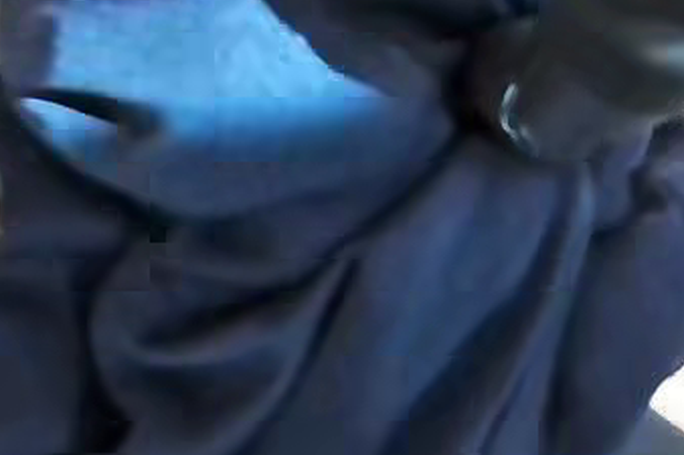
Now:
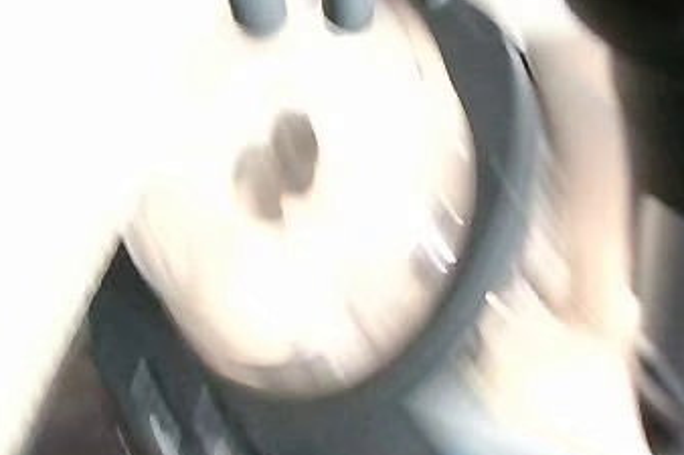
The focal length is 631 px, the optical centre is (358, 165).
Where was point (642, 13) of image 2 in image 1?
on the gripper
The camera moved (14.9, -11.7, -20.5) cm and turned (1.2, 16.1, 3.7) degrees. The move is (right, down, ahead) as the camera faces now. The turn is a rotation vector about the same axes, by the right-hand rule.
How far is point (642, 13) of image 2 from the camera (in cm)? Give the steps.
Same point in image 1: it moves with the camera, so can't triangulate
Depth by eye ≈ 6.0 cm
